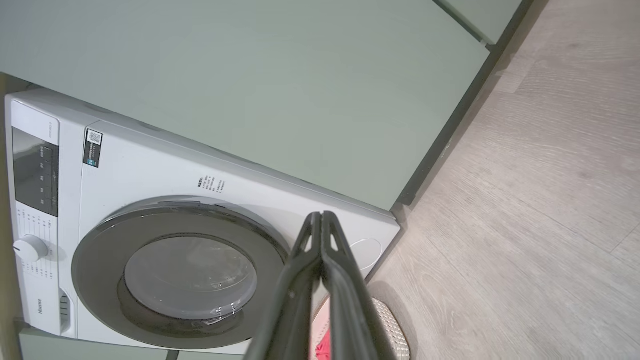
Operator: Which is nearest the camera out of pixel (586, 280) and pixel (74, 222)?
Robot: Pixel (586, 280)
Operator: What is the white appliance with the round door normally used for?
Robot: It is normally used for doing laundry.
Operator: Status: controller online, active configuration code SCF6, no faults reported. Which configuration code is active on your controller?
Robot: The active configuration code is SCF6.
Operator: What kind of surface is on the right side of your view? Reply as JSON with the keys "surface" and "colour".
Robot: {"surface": "wood-look floor", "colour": "light greyish beige"}
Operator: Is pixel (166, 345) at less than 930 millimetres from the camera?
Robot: Yes
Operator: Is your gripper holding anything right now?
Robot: No, my gripper doesn't appear to be holding anything.
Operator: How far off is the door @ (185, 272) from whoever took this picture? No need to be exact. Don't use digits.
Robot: Six hundred twenty millimetres
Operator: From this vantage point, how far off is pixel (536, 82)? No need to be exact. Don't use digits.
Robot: Four hundred ninety-one millimetres
